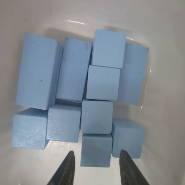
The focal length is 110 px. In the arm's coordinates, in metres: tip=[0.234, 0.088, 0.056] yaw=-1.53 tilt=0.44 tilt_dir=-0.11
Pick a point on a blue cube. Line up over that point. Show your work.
Blue cube: pixel (95, 150)
Spot straight below the gripper: (97, 147)
Offset right in the image ≈ -0.002 m
Offset up in the image ≈ -0.002 m
Image right, in the arm's axes = (cos(yaw), sin(yaw)) = (cos(-1.53), sin(-1.53)) = (0.041, -0.999)
Image up, in the arm's axes = (-sin(yaw), cos(yaw)) = (0.999, 0.041)
Move = offset right × image right + offset up × image up = -0.002 × (0.041, -0.999) + (-0.002) × (0.999, 0.041) = (-0.002, 0.002) m
New position = tip + move = (0.234, 0.088) + (-0.002, 0.002) = (0.232, 0.090) m
Distance to move = √((-0.002)² + 0.002²) = 0.003 m
Lined up to begin with (within 0.02 m)? 0.003 < 0.02, so yes
